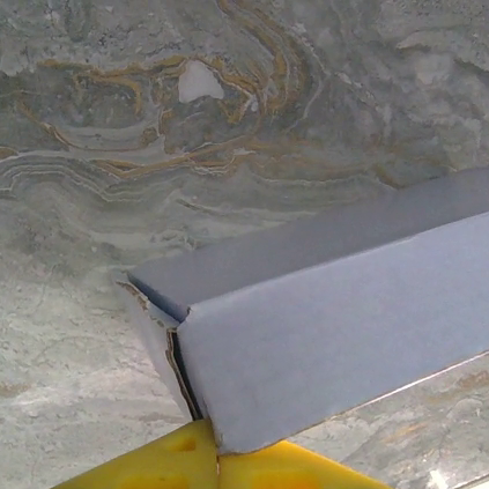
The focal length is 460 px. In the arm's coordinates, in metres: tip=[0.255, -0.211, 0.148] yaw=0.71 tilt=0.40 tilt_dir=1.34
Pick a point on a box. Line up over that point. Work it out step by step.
Box: at (291, 324)
Spot straight below the gripper: (124, 295)
Offset right in the picture ≈ 0.016 m
Offset up in the picture ≈ 0.025 m (as if seen from straight overhead; perspective puts the point's pixel below the landing spot)
Picture right, in the arm's axes = (cos(yaw), sin(yaw)) = (cos(0.71), sin(0.71)) = (0.758, 0.652)
Picture up, in the arm's axes = (-sin(yaw), cos(yaw)) = (-0.652, 0.758)
Move = offset right · picture right + offset up · picture up = 0.016 · (0.758, 0.652) + 0.025 · (-0.652, 0.758) = (-0.004, 0.029) m
Target = tip + move = (0.255, -0.211) + (-0.004, 0.029) = (0.251, -0.182) m
Length of the move = √((-0.004)² + 0.029²) = 0.029 m
Lined up before moving (within 0.02 m)? 0.029 ≥ 0.02, so no
